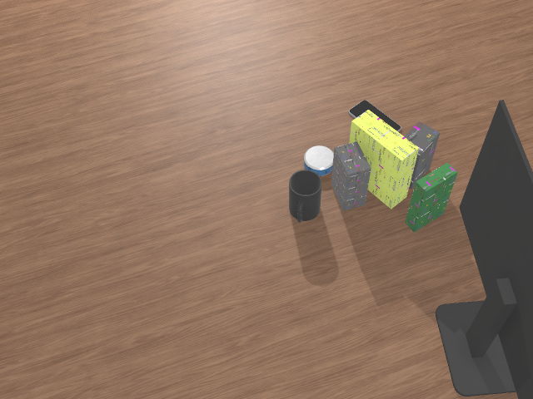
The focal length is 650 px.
the mug grasp width: 0.08 m.
est. length of the box at pixel (350, 175): 0.18 m.
the box at pixel (350, 175) distance to camera: 1.59 m.
